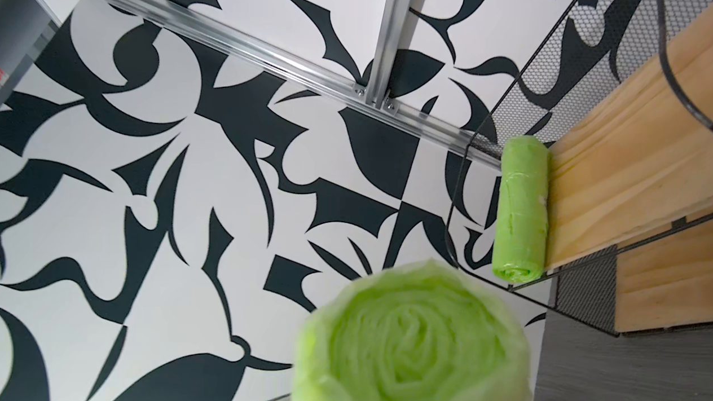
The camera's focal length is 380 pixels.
Considering only the crinkled green roll at pixel (417, 339) and the outermost green roll at pixel (522, 190), is the outermost green roll at pixel (522, 190) in the background or the foreground?

the background

Suppose one were moved onto the camera's line of sight to the other, both keeping their distances. Which of the crinkled green roll at pixel (417, 339) or the outermost green roll at pixel (522, 190) would be blocked?

the outermost green roll

